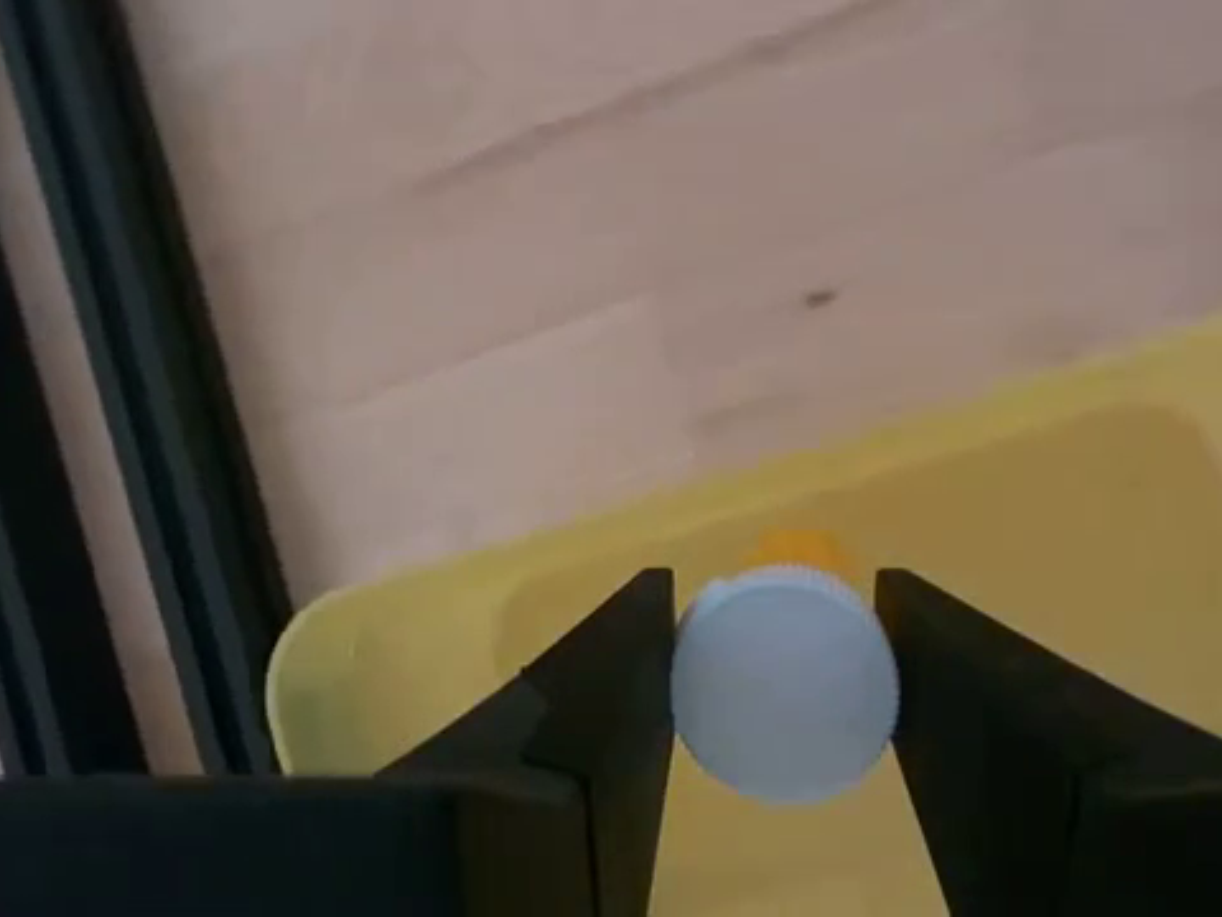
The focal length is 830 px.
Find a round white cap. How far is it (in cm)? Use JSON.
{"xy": [785, 686], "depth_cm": 9.3}
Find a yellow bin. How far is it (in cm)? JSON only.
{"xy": [1210, 505], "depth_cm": 17.2}
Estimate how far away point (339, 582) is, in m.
0.20
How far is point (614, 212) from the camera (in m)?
0.19
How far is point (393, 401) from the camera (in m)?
0.20
